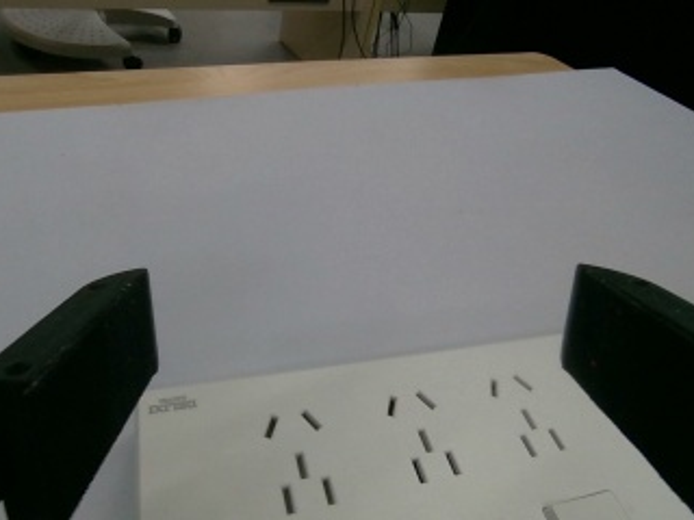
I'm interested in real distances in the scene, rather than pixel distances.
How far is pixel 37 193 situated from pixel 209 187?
3.62 inches

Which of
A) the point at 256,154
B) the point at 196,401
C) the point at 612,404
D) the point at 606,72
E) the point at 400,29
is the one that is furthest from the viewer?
the point at 400,29

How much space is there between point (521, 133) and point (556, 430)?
0.311 m

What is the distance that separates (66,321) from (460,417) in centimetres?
14.1

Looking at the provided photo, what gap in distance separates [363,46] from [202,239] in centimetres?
163.1

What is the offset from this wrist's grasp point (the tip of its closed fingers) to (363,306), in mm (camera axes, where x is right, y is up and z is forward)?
(7, -16, 121)

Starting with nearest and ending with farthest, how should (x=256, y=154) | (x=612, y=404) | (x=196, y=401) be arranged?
(x=612, y=404)
(x=196, y=401)
(x=256, y=154)

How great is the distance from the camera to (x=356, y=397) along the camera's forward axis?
169mm

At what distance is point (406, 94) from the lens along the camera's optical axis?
0.439 metres

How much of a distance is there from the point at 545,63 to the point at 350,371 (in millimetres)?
607

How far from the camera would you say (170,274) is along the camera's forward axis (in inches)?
8.73

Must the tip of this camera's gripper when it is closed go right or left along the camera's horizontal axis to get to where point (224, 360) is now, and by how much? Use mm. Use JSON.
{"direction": "left", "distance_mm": 53}

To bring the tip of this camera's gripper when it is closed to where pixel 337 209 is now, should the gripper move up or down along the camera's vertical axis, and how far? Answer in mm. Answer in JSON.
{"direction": "up", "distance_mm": 39}

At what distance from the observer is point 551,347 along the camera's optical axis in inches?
8.26

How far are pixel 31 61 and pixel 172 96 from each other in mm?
1715

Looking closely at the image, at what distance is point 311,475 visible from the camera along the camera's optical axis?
146 mm

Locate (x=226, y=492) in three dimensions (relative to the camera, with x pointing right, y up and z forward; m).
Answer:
(-0.036, -0.069, 0.136)

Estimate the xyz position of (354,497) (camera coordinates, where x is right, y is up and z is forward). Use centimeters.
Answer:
(0.2, -7.3, 14.4)

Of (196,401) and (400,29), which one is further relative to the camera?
(400,29)

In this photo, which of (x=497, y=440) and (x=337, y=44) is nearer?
(x=497, y=440)

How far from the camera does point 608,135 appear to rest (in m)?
0.462

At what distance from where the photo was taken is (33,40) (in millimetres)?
1573

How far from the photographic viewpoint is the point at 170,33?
197.3cm

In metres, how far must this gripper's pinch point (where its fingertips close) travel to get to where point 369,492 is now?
0.072

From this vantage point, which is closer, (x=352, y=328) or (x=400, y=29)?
(x=352, y=328)

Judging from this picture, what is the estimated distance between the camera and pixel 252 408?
157 millimetres

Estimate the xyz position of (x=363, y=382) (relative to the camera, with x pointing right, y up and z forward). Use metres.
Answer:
(0.006, -0.045, 0.175)
